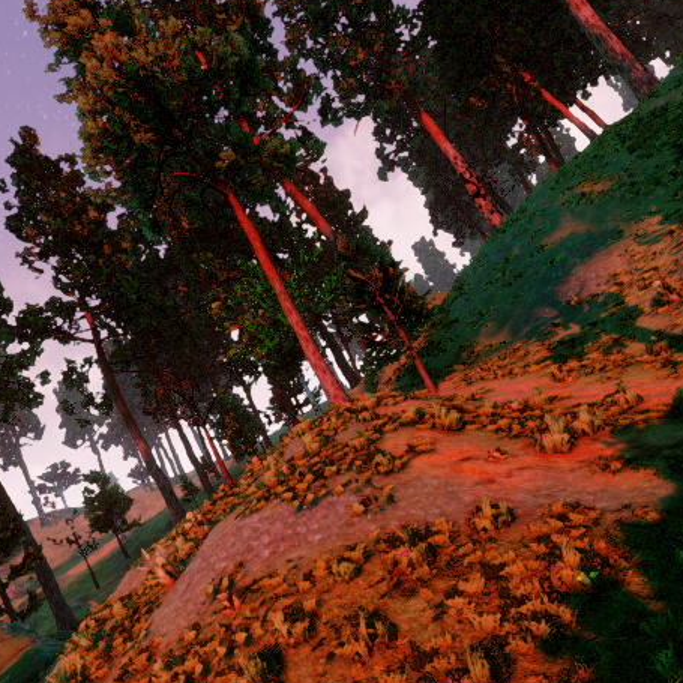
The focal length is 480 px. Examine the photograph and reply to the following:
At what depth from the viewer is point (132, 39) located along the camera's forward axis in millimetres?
21032

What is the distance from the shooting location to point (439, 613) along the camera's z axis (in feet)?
16.0

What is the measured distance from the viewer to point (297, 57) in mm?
45317

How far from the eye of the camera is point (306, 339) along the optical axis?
19.1 metres

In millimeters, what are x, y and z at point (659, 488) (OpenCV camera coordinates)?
(3754, 1766, 5911)

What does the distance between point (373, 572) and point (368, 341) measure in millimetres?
9672

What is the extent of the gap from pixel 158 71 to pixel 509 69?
31.8 metres

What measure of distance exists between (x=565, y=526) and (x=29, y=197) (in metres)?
36.8

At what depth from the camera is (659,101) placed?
84.2 feet

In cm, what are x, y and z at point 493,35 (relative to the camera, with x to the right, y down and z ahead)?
(1170, -2388, 3992)

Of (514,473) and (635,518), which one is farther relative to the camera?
(514,473)

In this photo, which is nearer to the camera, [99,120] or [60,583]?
[99,120]

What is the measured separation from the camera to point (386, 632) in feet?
15.5

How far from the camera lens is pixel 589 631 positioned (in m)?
4.04

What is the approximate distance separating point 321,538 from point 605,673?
4.21 metres

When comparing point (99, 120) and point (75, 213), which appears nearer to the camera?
point (99, 120)

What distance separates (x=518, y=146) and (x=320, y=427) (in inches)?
2717

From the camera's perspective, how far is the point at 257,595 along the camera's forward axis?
21.1 feet

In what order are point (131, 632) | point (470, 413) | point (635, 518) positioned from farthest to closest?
point (470, 413) → point (131, 632) → point (635, 518)

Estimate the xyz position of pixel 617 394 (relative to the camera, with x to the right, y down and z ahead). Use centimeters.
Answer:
(530, 105, 967)

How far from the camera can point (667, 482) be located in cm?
601

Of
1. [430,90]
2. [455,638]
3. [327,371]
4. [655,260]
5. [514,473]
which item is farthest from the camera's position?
[430,90]

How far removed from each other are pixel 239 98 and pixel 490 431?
761 inches
